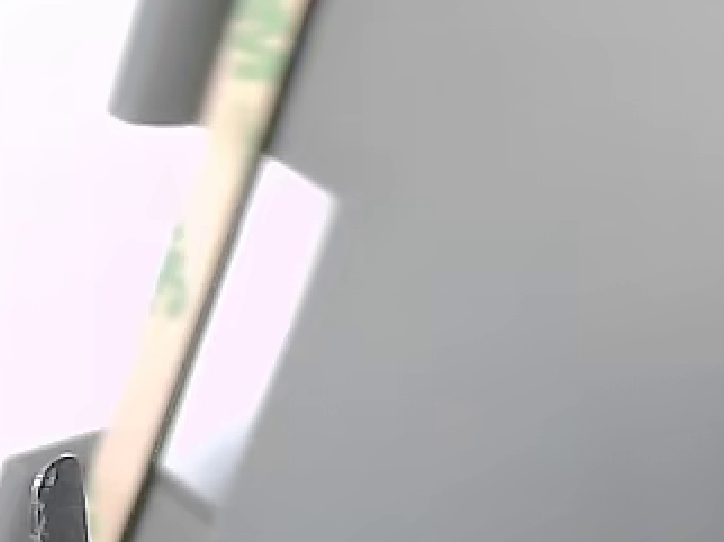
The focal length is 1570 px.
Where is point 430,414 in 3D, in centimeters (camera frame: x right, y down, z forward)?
(1.1, 2.4, 25.6)

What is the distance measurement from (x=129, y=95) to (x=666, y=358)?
0.097 meters

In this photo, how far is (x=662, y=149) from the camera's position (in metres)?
0.227

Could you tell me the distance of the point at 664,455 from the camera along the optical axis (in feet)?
0.771

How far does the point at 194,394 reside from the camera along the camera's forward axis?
280mm

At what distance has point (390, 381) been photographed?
259 mm

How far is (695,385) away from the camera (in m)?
0.231

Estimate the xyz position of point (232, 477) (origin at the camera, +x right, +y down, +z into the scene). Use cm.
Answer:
(-2.3, 3.7, 27.9)

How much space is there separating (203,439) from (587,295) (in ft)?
0.268

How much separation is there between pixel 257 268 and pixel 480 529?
0.059m

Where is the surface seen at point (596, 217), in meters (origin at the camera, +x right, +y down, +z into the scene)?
(0.036, -0.008, 0.234)

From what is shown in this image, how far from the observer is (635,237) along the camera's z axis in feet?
0.760

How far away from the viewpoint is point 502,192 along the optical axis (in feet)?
0.795

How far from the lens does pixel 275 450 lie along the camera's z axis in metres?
0.273

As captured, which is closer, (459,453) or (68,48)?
(459,453)

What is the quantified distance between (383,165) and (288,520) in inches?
2.65

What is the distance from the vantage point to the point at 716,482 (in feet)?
0.758

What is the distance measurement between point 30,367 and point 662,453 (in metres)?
0.178

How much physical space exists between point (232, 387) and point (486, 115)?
0.071 m

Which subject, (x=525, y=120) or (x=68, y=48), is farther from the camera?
(x=68, y=48)

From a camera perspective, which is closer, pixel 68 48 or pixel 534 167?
pixel 534 167
